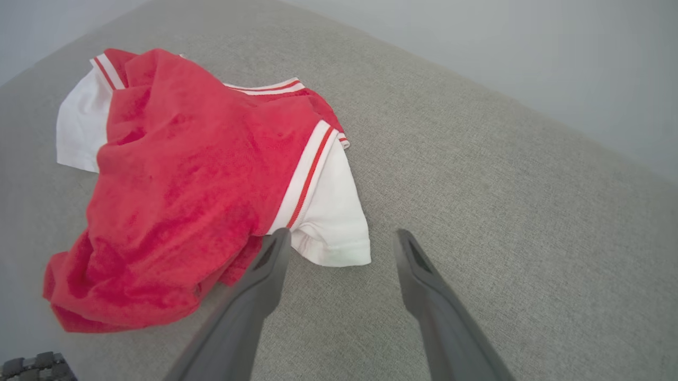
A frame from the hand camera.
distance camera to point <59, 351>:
18 cm
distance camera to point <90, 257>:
15 cm
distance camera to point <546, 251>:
21 cm
